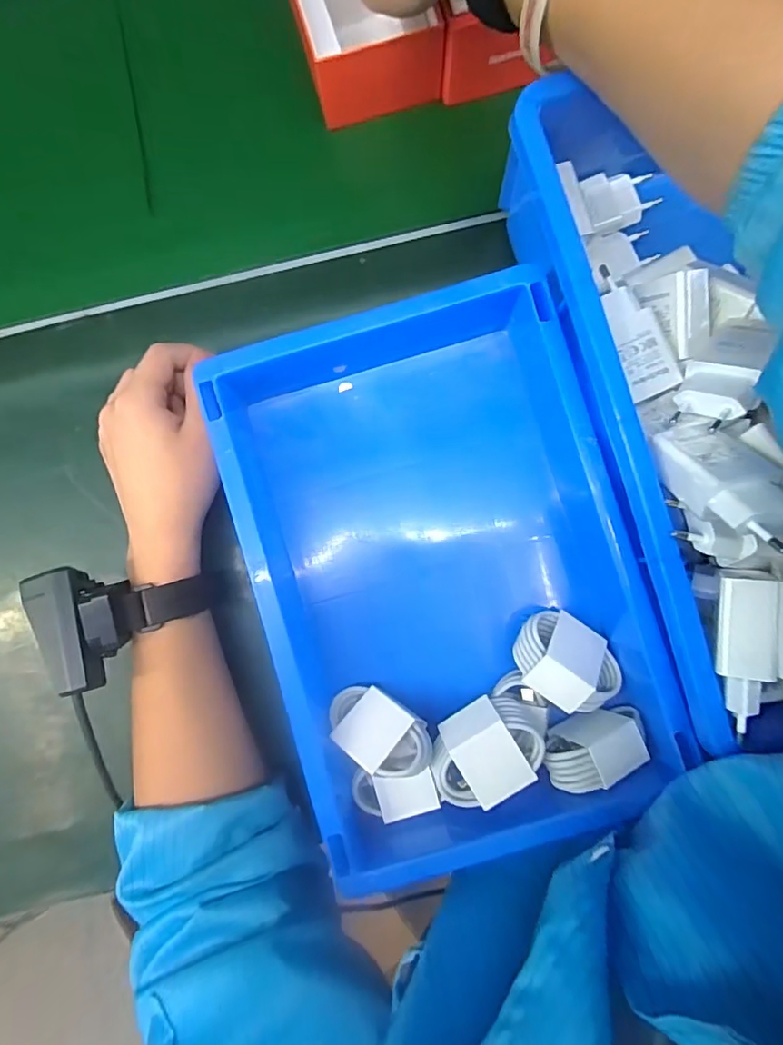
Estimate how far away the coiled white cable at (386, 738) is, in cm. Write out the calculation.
Opposite edges: (335, 696), (422, 771)
Physical size ≈ 6.8 cm
Size in pixels = √((422 − 335)² + (771 − 696)²) = 115 px
Focal length ≈ 520 px
Depth = focal length × physical size / size in pixels = 520 × 6.8 / 115 = 30.7 cm
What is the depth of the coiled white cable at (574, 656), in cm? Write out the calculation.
Opposite edges: (520, 628), (614, 697)
Physical size ≈ 7.2 cm
Size in pixels = √((614 − 520)² + (697 − 628)²) = 117 px
Depth = focal length × physical size / size in pixels = 520 × 7.2 / 117 = 32.0 cm
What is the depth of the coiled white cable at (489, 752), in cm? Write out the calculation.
Opposite edges: (485, 695), (485, 810)
Physical size ≈ 6.7 cm
Size in pixels = 810 − 695 = 115 px
Depth = focal length × physical size / size in pixels = 520 × 6.7 / 115 = 30.3 cm
